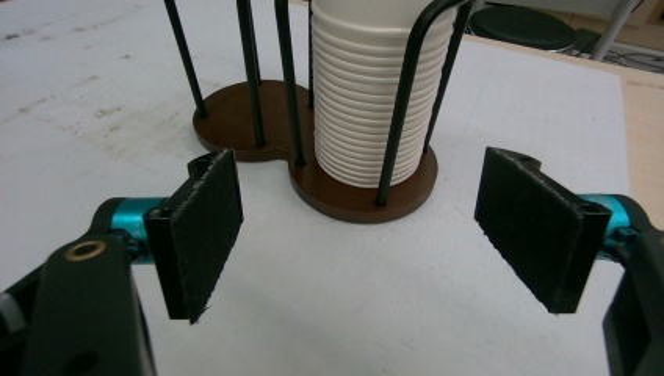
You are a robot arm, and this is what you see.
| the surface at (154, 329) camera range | 16.8 centimetres. |
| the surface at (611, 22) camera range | 148.8 centimetres. |
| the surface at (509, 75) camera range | 36.1 centimetres. |
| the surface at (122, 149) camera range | 26.6 centimetres. |
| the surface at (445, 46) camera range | 17.3 centimetres. |
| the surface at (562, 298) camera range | 7.6 centimetres. |
